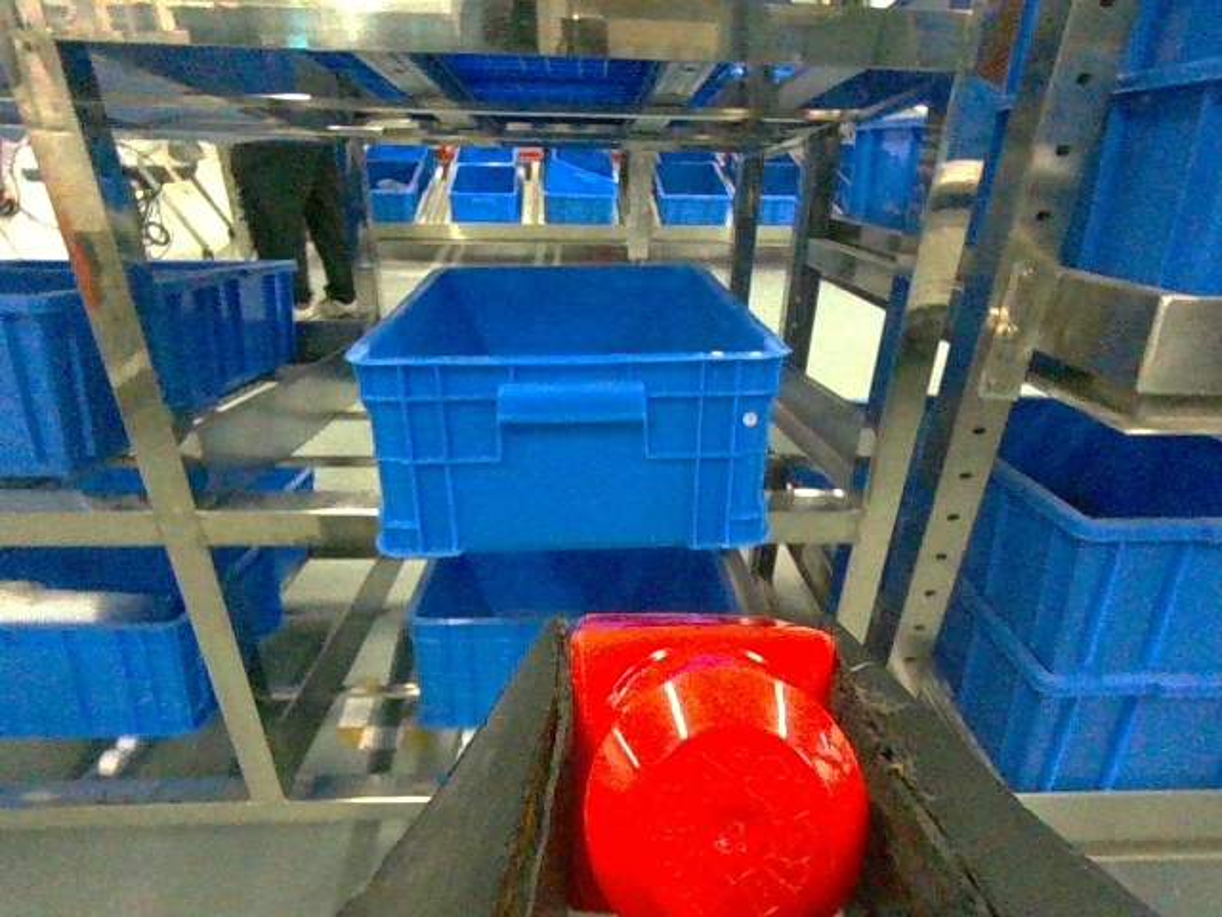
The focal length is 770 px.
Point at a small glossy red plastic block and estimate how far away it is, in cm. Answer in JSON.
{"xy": [718, 807], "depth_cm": 6.7}
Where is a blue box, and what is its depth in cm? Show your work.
Pixel: (541, 425)
Edge pixels: (371, 414), (771, 402)
Apparent span = sqrt((771 - 371)^2 + (414 - 402)^2) = 400 px
Physical span ≈ 29.8 cm
Distance from the camera = focal length * physical span / apparent span = 770 * 29.8 / 400 = 57.4 cm
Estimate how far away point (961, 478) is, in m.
0.761
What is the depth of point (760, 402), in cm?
57.9
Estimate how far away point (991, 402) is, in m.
0.723
